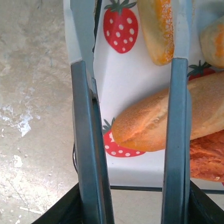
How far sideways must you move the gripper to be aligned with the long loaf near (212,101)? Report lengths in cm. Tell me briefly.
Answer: Something like 9 centimetres right.
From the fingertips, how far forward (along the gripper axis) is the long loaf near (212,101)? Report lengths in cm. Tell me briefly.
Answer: 14 centimetres ahead.
